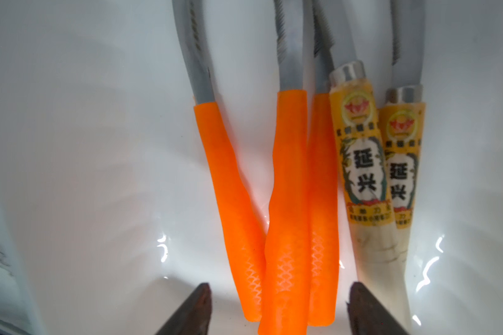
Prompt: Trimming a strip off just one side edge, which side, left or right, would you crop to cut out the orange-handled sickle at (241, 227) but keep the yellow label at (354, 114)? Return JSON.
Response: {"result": "left"}

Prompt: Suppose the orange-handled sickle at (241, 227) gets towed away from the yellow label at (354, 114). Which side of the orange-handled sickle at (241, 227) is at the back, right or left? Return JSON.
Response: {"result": "right"}

